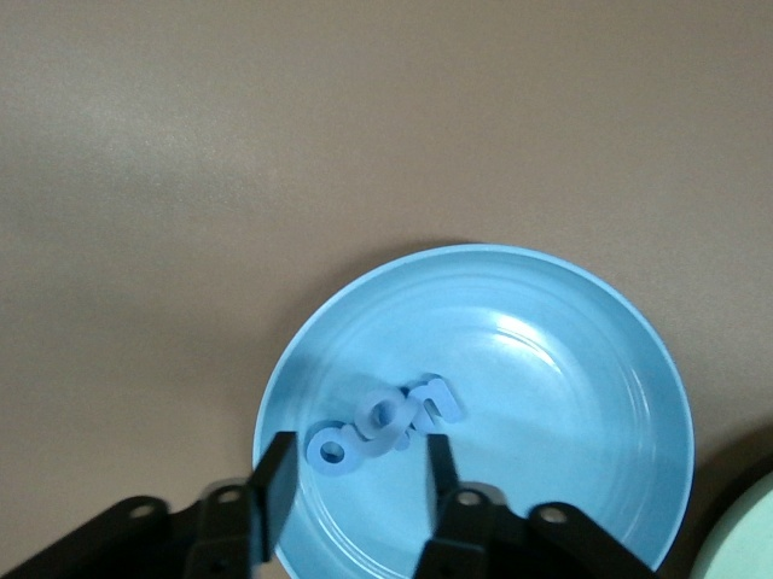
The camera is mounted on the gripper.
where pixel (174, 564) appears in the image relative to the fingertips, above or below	below
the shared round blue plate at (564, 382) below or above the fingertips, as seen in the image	above
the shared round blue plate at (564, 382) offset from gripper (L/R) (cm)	right 9
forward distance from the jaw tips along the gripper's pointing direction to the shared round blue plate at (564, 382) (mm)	60
